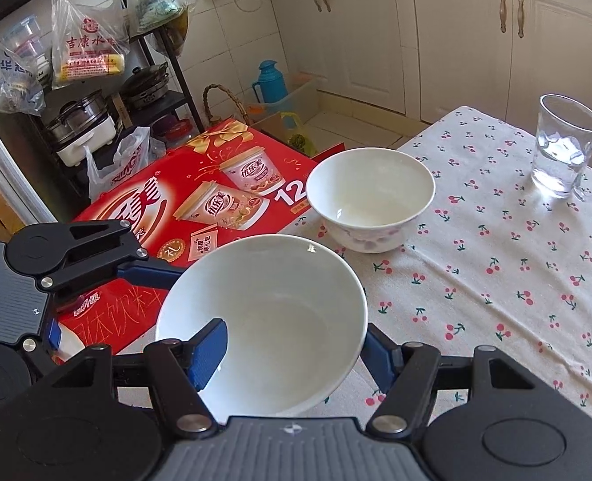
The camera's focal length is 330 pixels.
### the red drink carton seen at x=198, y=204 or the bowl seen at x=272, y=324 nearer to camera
bowl

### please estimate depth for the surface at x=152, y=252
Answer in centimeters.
40.3

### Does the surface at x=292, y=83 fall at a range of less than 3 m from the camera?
yes

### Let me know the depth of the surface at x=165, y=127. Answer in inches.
52.6

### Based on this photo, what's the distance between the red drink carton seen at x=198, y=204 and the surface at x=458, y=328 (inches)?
14.3

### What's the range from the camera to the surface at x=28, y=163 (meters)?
0.883

